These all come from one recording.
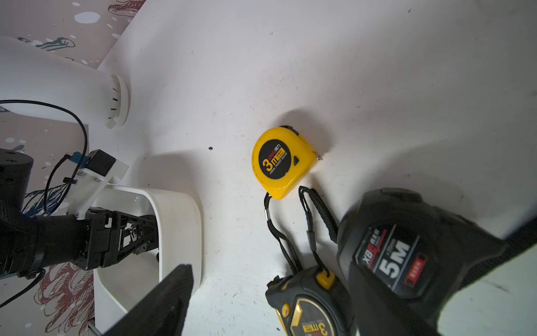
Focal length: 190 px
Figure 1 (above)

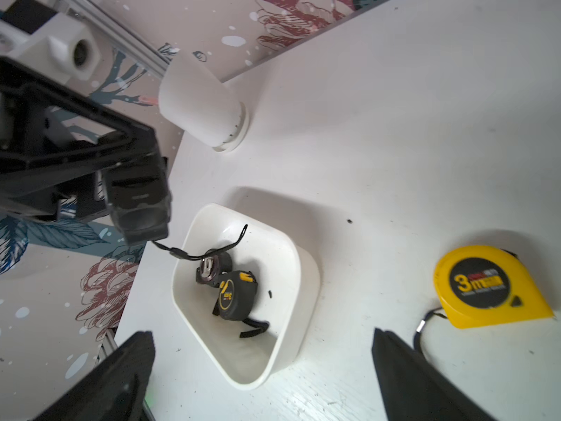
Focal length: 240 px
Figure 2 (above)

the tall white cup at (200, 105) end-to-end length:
175 mm
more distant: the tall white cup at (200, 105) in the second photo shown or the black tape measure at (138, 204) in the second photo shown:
the tall white cup
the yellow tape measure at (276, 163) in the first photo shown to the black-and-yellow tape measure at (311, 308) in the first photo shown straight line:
113 mm
